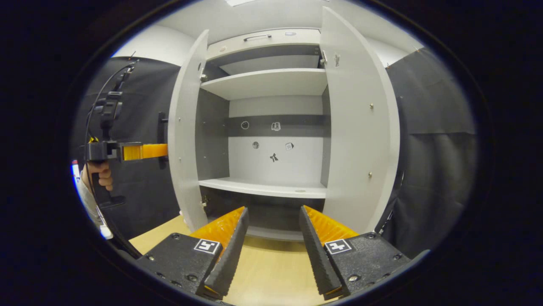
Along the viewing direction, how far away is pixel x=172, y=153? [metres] 0.335 m
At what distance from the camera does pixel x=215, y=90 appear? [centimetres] 50.4 cm
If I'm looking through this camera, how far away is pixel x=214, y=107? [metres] 0.575 m
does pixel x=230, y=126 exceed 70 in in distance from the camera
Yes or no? no
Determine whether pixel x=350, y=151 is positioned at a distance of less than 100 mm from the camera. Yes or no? no
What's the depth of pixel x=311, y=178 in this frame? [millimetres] 680 mm
